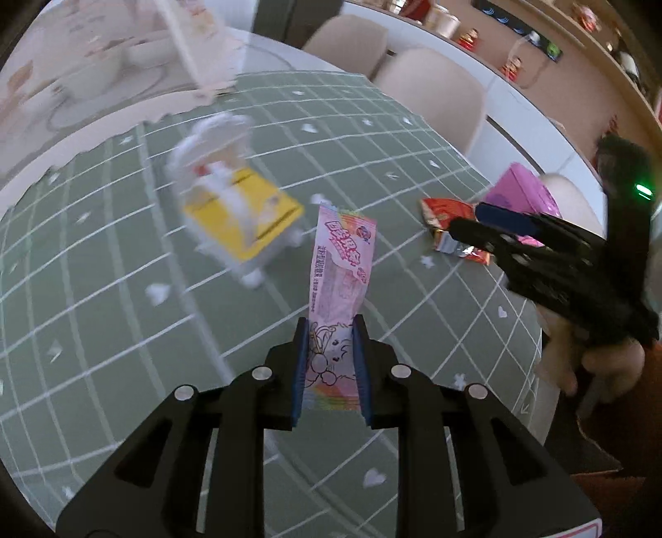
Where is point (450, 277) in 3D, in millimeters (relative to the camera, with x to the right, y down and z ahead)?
(111, 12, 212)

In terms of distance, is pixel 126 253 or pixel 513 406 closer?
pixel 126 253

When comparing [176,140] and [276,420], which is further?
[176,140]

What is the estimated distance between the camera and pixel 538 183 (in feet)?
0.630

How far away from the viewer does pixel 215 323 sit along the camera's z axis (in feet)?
0.449

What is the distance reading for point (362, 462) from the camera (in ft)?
0.392

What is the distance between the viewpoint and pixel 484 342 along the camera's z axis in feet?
0.623

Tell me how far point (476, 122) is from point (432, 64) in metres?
0.253

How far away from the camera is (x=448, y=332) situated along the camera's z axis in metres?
0.183

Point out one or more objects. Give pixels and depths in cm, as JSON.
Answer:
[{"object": "pink wrapper", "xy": [341, 265], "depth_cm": 13.3}, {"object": "green grid tablecloth", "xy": [124, 323], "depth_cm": 11.6}]

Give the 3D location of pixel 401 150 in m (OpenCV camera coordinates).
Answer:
(0.094, -0.147, 0.295)

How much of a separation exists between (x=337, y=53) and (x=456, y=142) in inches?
23.77

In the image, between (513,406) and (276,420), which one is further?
(513,406)

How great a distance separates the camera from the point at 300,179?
0.213m

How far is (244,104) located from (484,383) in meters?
0.388

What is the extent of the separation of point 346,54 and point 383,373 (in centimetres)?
111.4

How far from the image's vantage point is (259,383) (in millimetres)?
71

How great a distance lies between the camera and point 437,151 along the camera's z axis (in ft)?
1.099
